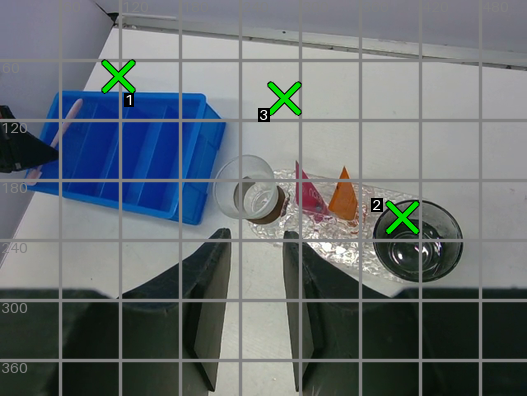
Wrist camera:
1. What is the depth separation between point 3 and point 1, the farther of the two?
6.2 inches
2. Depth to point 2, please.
14.3 inches
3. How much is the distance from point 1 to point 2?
25.5 inches
